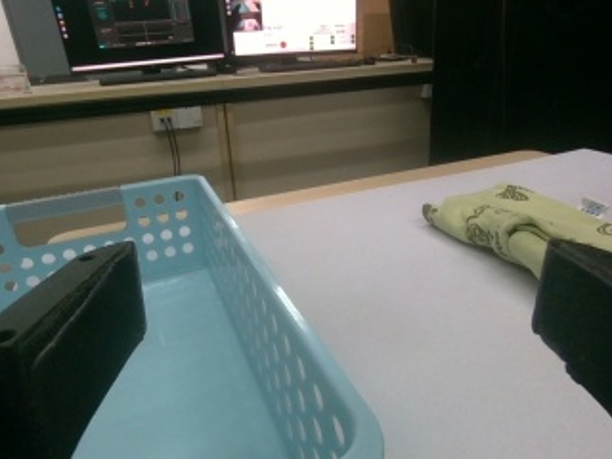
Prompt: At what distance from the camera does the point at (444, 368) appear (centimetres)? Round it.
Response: Somewhere near 25 cm.

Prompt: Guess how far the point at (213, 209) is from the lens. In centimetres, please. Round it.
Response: 28 cm or so.

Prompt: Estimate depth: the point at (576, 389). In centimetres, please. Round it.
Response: About 23 cm.

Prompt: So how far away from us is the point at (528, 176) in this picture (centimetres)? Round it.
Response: It's roughly 56 cm from the lens.

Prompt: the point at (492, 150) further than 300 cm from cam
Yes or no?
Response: no

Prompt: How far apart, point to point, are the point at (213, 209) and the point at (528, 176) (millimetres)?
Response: They're about 459 mm apart.

